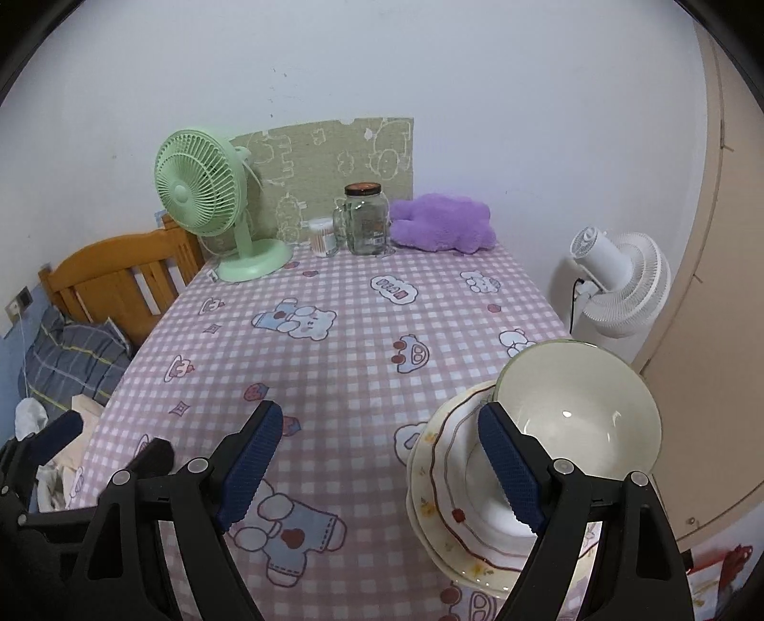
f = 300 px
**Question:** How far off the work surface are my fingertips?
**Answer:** The tips are 0.152 metres up.

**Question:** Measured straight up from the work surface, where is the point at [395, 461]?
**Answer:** It's 0.000 metres up.

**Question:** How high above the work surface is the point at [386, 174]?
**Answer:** It's 0.146 metres up.

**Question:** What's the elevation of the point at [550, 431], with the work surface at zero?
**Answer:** Its height is 0.085 metres.

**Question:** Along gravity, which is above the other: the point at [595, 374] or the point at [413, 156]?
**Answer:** It's the point at [413, 156].

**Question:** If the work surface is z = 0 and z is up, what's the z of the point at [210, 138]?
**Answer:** Its height is 0.285 metres.

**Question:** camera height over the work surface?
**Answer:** It's 0.263 metres up.

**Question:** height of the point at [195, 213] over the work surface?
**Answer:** Its height is 0.164 metres.

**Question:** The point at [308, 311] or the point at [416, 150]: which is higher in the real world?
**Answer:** It's the point at [416, 150].

